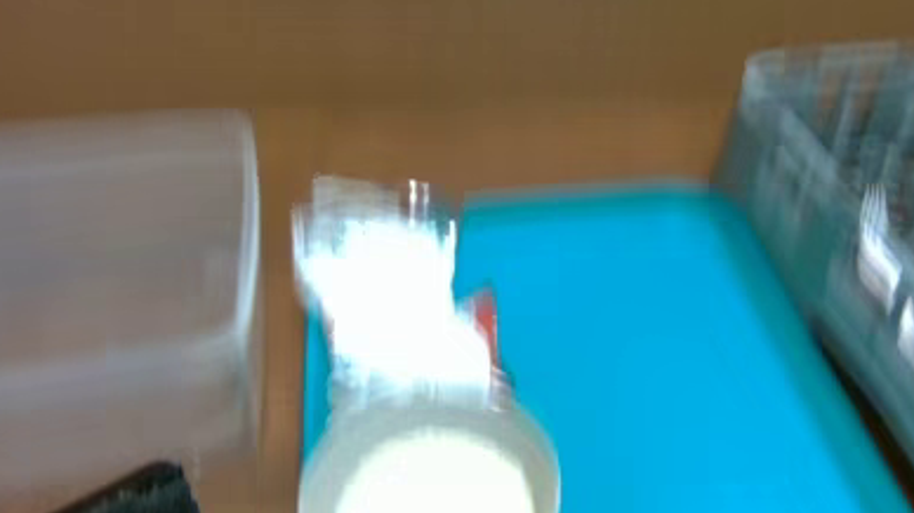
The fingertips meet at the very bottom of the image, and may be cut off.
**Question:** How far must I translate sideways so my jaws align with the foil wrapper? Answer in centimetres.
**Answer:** 11.5 cm to the left.

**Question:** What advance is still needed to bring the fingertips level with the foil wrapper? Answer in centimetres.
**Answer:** 34.8 cm.

